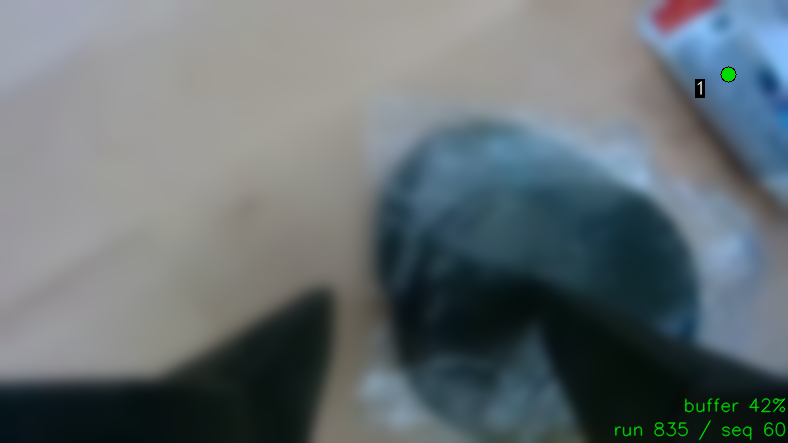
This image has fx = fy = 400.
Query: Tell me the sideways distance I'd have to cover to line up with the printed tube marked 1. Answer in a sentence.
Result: It comes to 10.9 cm to the right.
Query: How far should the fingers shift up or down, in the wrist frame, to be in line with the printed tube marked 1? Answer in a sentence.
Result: I'd say 5.8 cm up.
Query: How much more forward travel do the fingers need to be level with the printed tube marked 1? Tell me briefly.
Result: 5.6 cm along the approach axis.
